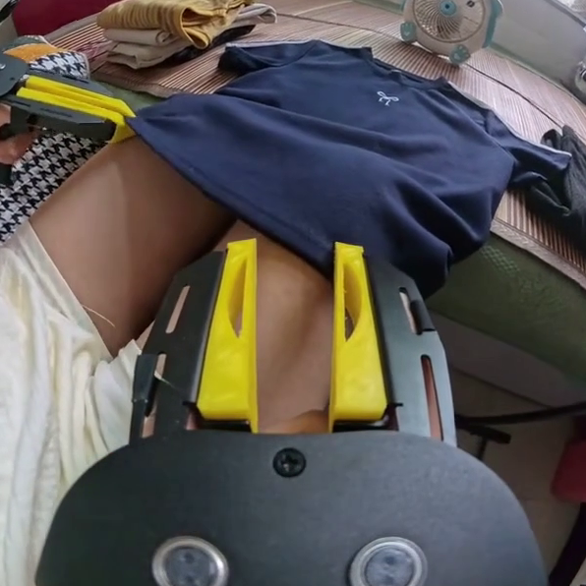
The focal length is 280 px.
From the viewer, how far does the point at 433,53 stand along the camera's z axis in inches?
23.55

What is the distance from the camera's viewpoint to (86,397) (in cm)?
17.4

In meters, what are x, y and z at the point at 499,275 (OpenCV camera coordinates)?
(0.294, -0.015, 0.326)

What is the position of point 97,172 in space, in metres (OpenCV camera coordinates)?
(-0.207, -0.118, 0.227)

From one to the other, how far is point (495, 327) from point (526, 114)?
0.64 m

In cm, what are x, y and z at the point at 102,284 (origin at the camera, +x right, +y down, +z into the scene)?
(-18.8, -0.3, 23.6)

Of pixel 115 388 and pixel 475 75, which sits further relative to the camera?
pixel 475 75

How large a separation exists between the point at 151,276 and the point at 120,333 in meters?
0.07

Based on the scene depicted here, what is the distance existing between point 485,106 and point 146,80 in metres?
0.76

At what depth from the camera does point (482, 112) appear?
16.69 inches

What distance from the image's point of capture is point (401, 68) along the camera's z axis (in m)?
0.50

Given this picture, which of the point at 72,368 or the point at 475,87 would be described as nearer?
the point at 72,368

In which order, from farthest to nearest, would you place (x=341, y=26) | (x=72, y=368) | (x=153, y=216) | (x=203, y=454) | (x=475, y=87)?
(x=341, y=26) > (x=475, y=87) > (x=153, y=216) > (x=72, y=368) > (x=203, y=454)

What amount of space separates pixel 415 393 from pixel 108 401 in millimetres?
217

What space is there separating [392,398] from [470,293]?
37.5cm

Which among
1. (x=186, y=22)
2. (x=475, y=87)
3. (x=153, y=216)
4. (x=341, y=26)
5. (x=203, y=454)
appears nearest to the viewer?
(x=203, y=454)

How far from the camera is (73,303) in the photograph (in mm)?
214

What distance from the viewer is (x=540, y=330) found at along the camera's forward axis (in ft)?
1.07

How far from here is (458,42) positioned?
51.2 cm

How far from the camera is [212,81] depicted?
16.64 inches

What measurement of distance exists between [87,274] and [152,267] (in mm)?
68

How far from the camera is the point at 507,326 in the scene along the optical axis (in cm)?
35.5

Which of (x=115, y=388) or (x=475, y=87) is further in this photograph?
(x=475, y=87)
